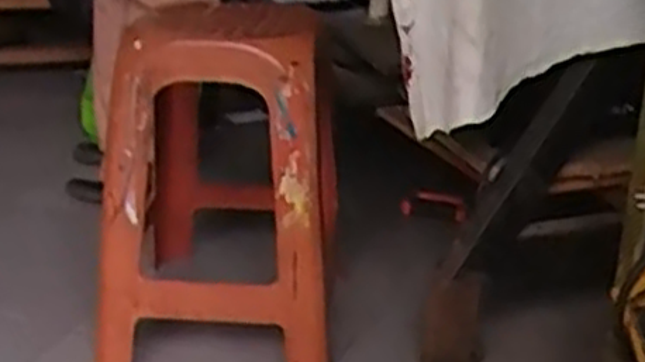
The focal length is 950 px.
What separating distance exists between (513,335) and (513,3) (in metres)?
0.506

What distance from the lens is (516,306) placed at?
134.7 cm

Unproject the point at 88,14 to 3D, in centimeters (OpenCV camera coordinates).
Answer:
(-56.8, -40.3, 231.9)

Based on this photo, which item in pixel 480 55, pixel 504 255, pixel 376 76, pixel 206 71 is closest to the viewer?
pixel 480 55

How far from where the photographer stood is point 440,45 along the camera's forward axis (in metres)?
1.083

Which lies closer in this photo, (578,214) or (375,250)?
(578,214)

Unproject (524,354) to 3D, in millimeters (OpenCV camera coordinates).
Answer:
(289, 248, 1347)

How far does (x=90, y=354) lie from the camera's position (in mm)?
1301

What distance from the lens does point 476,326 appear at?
1279 millimetres

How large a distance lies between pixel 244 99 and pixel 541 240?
4.845ft

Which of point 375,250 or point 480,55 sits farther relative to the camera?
point 375,250

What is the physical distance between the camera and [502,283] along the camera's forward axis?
4.332ft

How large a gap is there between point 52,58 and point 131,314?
1.321m

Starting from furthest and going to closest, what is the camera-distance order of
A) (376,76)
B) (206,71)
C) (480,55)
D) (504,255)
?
(376,76) → (504,255) → (206,71) → (480,55)

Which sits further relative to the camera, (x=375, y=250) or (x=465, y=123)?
(x=375, y=250)

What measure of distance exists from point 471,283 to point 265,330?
292 millimetres

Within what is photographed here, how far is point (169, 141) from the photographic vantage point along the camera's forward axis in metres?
1.585

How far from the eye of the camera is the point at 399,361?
1326mm

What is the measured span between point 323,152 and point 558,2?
355 mm

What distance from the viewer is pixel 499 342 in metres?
1.348

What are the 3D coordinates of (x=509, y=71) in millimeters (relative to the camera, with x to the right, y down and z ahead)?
(218, -128, 1101)

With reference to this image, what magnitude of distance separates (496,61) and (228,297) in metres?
0.475

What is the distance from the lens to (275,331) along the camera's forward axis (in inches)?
51.46
